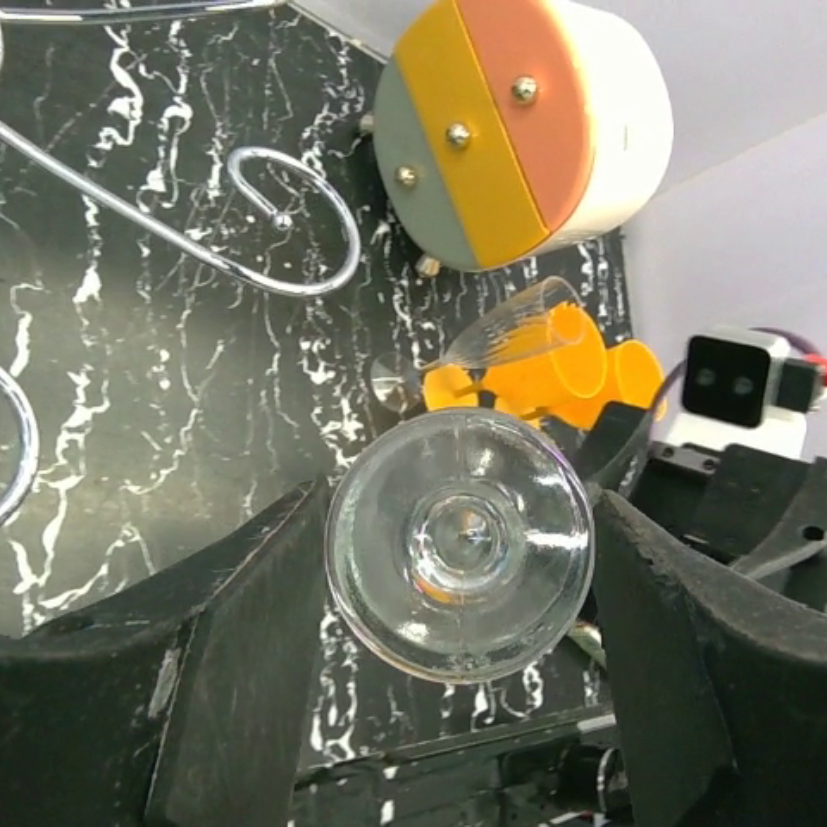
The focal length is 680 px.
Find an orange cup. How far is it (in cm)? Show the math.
Position in the image: (636, 374)
Edges: (579, 426), (653, 354)
Apparent size = √((653 - 579)² + (426 - 354)²) = 103 px
Real size ≈ 10.2 cm
Depth = focal length · real size / apparent size = 680 · 10.2 / 103 = 67.3 cm
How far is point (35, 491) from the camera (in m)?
0.424
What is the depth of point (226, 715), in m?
0.078
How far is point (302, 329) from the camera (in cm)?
59.2
